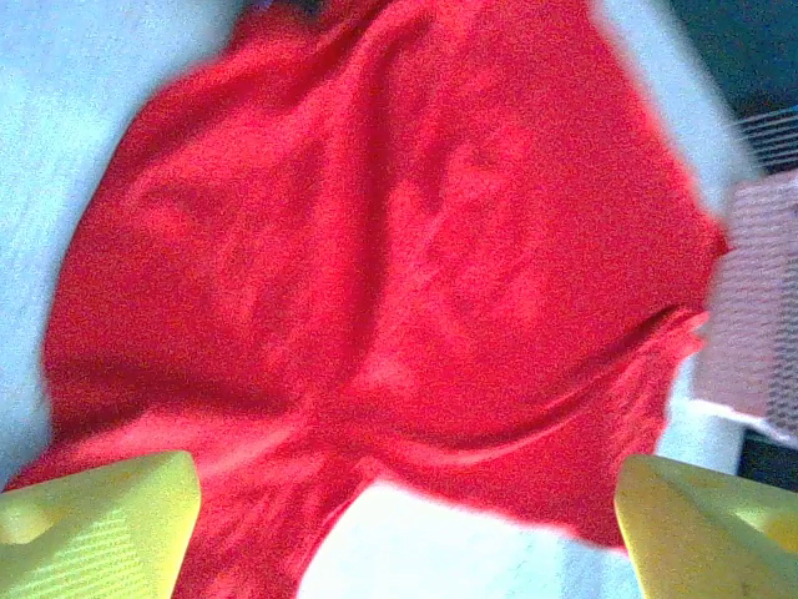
**Question:** Distance from the jaw tips to the red cloth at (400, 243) along the approach axis? No need to be exact.
**Answer:** Approx. 24 centimetres.

**Question:** aligned with the red cloth within 2 centimetres? Return a boolean.
**Answer:** False

